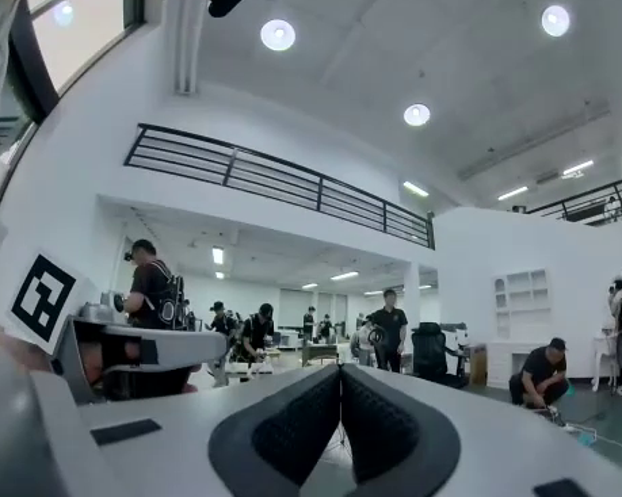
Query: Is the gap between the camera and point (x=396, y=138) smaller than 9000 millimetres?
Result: Yes.
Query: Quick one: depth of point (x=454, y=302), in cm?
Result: 355.3 centimetres.
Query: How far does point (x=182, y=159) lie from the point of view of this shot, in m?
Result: 2.990 metres.
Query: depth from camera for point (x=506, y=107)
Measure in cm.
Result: 312.1 centimetres.
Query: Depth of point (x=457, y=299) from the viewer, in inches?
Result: 138.5 inches.
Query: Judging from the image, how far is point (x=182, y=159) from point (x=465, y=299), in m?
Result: 5.727 metres.
